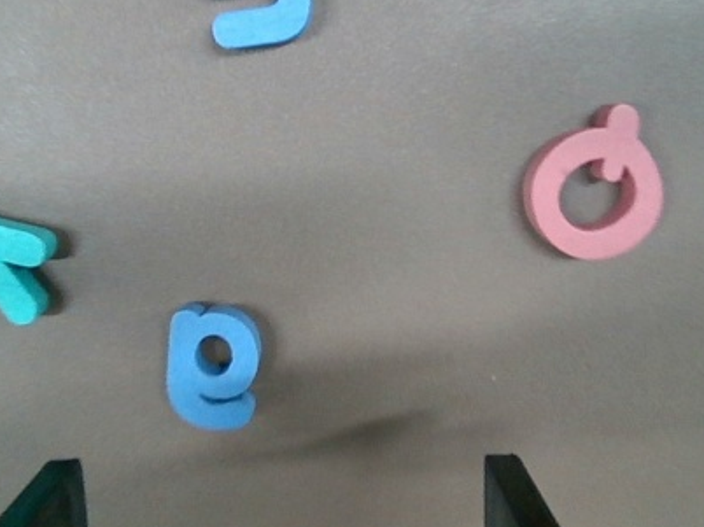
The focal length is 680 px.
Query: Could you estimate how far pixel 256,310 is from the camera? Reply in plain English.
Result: Pixel 256,310 is at a depth of 186 mm.
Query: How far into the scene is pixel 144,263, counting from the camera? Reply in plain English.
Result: The range from the camera to pixel 144,263 is 183 mm.
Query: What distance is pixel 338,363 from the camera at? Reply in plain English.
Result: From where the picture was taken, pixel 338,363 is about 190 mm away.
